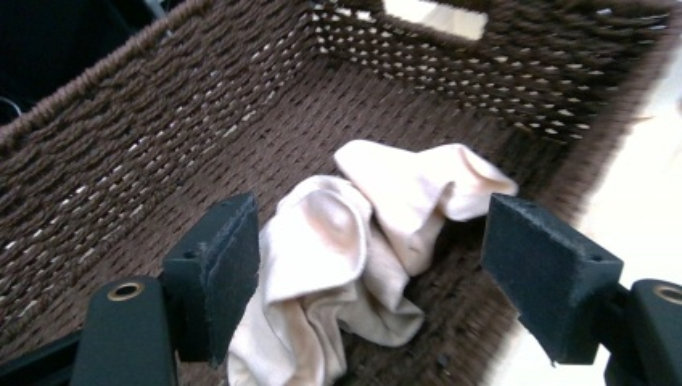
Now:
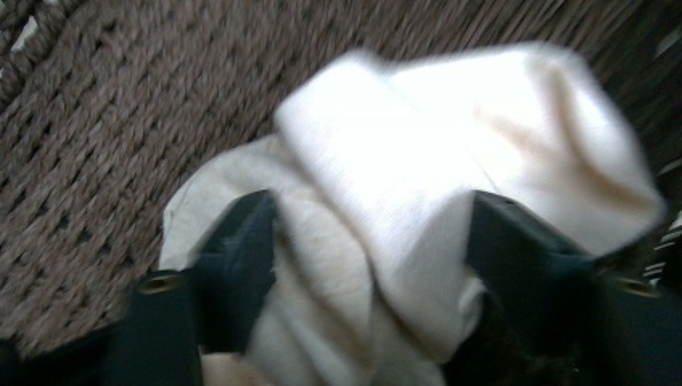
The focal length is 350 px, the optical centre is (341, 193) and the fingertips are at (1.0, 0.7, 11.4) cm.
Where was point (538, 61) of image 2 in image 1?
[454, 147]
